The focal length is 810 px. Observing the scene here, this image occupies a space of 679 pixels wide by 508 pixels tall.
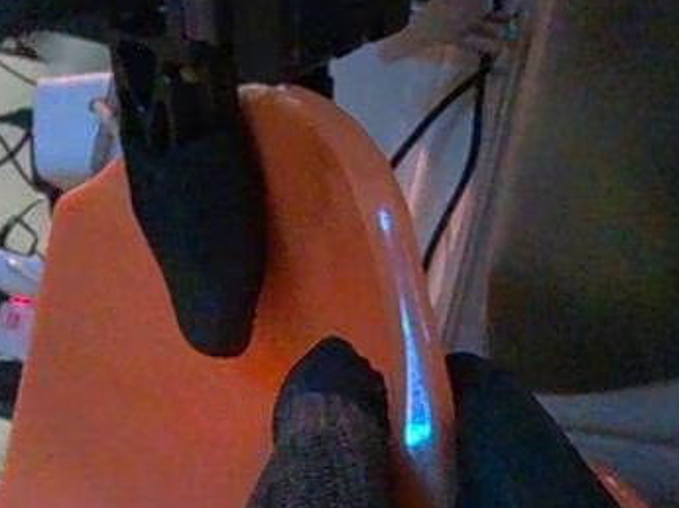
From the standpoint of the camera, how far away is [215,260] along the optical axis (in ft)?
0.548

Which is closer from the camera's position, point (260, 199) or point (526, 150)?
point (260, 199)

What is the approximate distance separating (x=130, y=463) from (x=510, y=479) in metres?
0.186

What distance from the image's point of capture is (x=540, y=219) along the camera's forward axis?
0.453 metres

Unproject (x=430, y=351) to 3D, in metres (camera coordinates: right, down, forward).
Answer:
(0.010, 0.011, 0.086)

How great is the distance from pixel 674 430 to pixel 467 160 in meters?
0.393

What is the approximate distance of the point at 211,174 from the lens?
157 mm

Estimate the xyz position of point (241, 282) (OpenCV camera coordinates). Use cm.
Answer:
(-2.1, 0.7, 17.0)

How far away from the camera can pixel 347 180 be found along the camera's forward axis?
0.372ft

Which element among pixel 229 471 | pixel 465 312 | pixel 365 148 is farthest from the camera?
pixel 465 312

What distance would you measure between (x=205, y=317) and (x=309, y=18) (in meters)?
0.072

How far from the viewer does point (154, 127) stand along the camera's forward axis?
6.11 inches

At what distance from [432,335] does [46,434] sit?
19.1 cm

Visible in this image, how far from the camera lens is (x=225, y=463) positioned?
211mm

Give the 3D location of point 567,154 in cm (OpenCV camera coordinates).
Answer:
(13.1, -5.6, 46.3)

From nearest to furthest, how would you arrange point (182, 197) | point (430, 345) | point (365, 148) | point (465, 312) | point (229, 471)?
1. point (430, 345)
2. point (365, 148)
3. point (182, 197)
4. point (229, 471)
5. point (465, 312)

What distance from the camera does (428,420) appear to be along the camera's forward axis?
7.9 cm

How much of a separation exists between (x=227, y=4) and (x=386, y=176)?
44 mm

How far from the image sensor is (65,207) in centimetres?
21.7

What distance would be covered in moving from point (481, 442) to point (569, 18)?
1.478ft

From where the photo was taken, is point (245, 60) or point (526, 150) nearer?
point (245, 60)

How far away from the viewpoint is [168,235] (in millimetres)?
166

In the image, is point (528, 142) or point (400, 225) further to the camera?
point (528, 142)
